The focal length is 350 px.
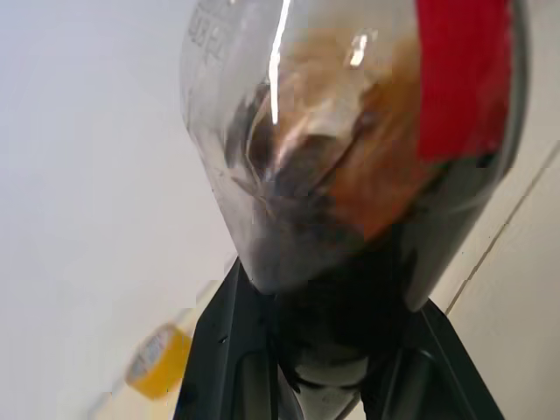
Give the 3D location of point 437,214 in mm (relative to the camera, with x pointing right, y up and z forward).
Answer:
(28, -1, 61)

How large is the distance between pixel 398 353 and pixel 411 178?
0.034 meters

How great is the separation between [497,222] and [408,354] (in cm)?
26.9

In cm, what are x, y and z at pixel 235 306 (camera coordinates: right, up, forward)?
(-0.9, -1.8, 6.6)

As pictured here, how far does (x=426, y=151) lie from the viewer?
9.6cm

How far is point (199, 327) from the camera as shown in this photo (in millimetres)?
65

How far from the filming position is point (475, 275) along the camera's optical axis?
26.0cm

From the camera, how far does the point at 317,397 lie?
0.072 meters

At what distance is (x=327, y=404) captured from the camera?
75 millimetres

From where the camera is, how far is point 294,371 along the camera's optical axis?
6.7 cm

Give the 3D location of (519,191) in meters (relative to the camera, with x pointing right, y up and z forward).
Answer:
(0.205, 0.017, 0.295)

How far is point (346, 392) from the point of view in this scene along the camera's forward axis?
0.233 feet

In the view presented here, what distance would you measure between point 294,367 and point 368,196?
0.036 meters

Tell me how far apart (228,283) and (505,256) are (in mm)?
255

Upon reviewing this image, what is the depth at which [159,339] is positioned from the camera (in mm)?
484

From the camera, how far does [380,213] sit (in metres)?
0.060

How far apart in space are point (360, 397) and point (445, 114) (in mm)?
63

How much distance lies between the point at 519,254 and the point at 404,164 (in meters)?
0.249
